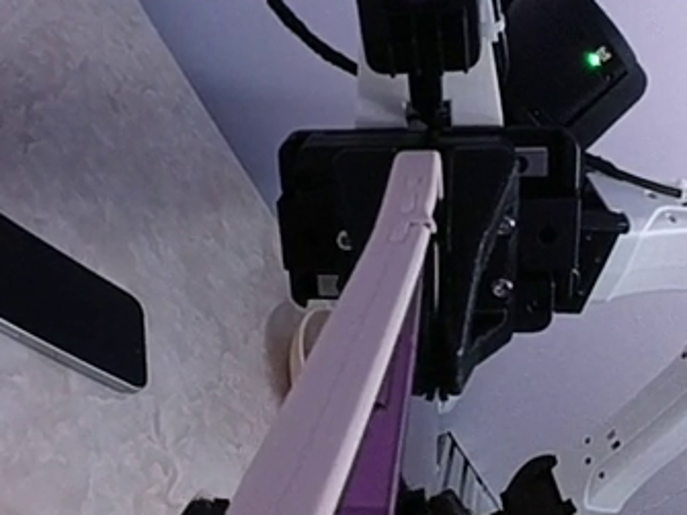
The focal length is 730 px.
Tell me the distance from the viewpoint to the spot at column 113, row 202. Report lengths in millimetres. I'd estimate 496 millimetres.
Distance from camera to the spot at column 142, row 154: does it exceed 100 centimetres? No.
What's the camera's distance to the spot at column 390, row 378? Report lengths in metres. It's roughly 0.101 metres from the lens.
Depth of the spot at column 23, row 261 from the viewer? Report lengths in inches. 14.5 inches.
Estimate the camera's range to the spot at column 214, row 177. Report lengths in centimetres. 66.8 centimetres from the camera.
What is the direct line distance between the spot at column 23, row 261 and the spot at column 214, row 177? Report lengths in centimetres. About 31.4 centimetres.
